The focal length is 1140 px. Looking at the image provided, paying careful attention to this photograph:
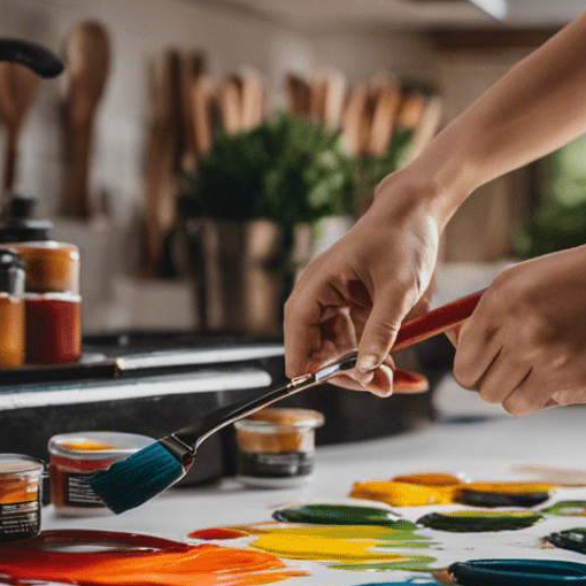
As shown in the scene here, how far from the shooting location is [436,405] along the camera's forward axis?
159 cm

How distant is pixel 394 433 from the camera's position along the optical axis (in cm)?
139

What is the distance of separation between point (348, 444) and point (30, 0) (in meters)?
0.74

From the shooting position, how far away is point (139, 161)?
1811 millimetres

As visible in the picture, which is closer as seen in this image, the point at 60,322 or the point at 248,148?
the point at 60,322

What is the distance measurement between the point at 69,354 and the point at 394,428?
0.49 meters

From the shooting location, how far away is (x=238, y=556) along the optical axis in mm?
747

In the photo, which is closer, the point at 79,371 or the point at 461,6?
the point at 79,371

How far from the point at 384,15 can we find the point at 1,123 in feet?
2.99

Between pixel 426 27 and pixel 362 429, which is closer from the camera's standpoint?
pixel 362 429

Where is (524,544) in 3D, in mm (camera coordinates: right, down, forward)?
(162, 176, 775)

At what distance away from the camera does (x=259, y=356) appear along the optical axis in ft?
3.95

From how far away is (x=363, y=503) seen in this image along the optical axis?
0.94 metres

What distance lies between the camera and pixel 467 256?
2.58 metres

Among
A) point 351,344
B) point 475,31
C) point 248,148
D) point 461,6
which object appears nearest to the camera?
point 351,344

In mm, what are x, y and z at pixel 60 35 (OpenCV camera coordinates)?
(-317, -352, 1632)

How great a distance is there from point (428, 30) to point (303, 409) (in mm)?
1571

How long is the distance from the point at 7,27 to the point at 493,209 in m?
1.32

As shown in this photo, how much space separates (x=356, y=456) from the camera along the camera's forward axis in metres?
1.24

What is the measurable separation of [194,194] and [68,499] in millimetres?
920

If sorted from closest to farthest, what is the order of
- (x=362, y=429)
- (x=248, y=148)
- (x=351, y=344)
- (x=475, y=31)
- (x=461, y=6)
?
(x=351, y=344)
(x=362, y=429)
(x=248, y=148)
(x=461, y=6)
(x=475, y=31)

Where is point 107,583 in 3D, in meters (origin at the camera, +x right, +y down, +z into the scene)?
(-0.11, 0.17, 0.68)

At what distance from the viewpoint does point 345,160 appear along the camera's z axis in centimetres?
176
